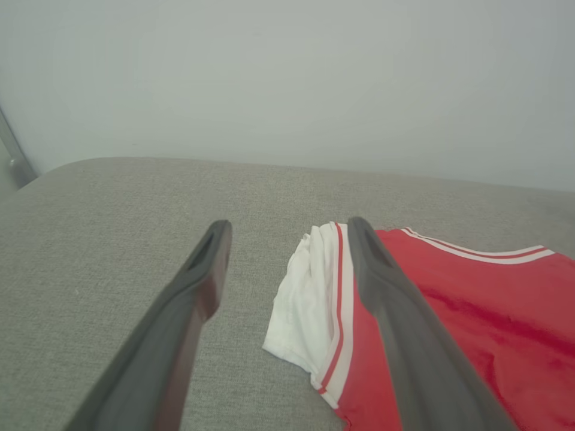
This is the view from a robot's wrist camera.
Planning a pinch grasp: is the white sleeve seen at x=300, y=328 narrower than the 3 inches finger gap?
yes
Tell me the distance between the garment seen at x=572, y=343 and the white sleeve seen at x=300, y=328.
8.1 inches
